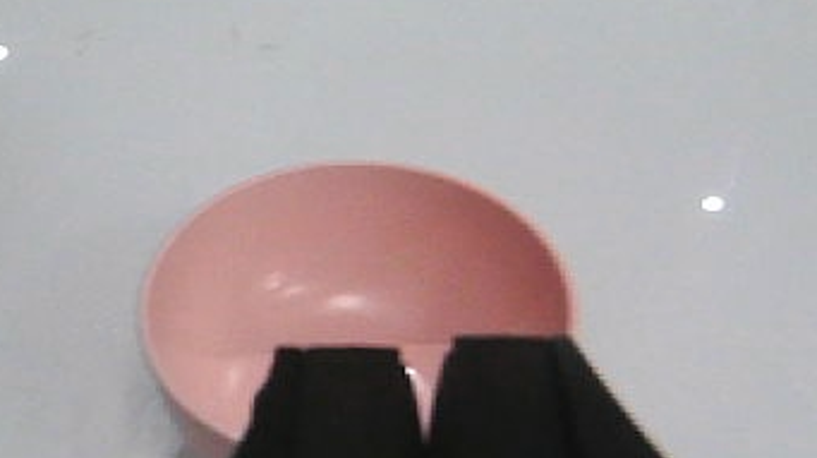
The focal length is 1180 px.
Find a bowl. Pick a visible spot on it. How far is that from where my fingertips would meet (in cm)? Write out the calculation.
Where the fingertips would meet: at (428, 432), depth ≈ 11.7 cm
Bowl: at (401, 257), depth ≈ 41.1 cm
Forward = object depth − fingertip depth = 41.1 − 11.7 = 29.4 cm
Right of the fingertips ≈ -0.2 cm
Down from the fingertips ≈ 2.0 cm
Distance = √(forward² + right² + down²) = √(29.4² + (-0.2)² + 2.0²) = 29.5 cm
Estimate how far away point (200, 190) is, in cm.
49.3
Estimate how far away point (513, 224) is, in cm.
38.7
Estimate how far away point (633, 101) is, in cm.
56.9
